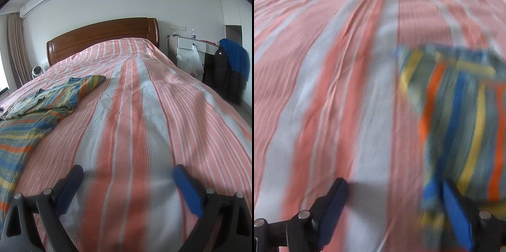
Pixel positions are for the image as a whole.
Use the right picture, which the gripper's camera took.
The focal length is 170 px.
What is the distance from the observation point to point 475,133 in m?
0.119

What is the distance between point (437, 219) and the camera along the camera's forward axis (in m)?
0.090

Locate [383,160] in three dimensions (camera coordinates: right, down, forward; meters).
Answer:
(0.002, 0.024, 0.113)

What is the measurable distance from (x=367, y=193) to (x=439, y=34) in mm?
217

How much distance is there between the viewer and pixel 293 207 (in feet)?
0.308

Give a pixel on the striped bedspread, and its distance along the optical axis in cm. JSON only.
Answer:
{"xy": [291, 101], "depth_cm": 13.5}

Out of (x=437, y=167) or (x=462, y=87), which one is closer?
(x=437, y=167)

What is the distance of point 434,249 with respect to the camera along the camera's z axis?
0.269ft

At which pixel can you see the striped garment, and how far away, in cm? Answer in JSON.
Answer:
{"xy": [498, 133], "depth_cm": 11.9}

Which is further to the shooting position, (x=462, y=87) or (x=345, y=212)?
(x=462, y=87)

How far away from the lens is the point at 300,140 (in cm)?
11.8

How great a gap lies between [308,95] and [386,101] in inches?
2.77

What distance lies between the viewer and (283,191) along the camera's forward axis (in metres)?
0.099

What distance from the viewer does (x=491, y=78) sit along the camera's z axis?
157mm

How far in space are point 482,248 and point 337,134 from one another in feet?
0.375

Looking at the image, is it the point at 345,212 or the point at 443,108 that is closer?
the point at 345,212

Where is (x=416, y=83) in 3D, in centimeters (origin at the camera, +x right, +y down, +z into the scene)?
(3.2, -3.9, 14.3)

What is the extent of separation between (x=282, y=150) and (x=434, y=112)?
125mm

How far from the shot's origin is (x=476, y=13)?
0.284 meters
